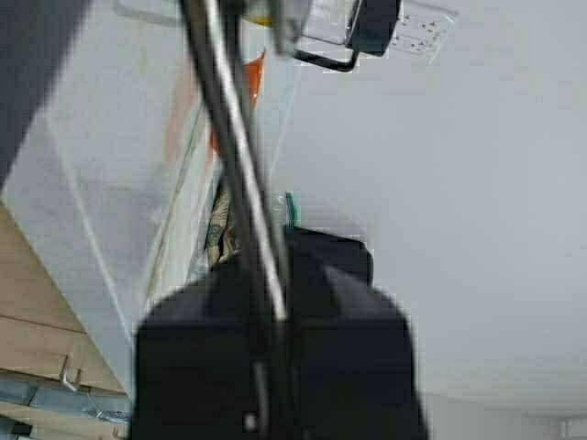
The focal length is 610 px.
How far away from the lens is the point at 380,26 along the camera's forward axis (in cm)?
72.2

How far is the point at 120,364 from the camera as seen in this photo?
634 mm
